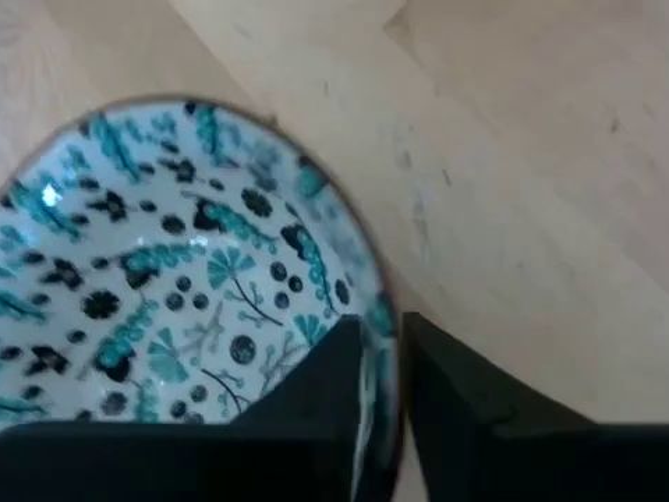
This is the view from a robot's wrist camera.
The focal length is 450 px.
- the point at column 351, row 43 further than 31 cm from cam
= no
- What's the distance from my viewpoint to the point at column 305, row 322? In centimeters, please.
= 12.7
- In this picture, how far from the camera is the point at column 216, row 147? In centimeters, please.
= 12.7
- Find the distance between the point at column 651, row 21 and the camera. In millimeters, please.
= 112
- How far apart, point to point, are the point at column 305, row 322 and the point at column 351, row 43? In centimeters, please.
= 8.9
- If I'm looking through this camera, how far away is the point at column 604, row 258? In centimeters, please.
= 11.0
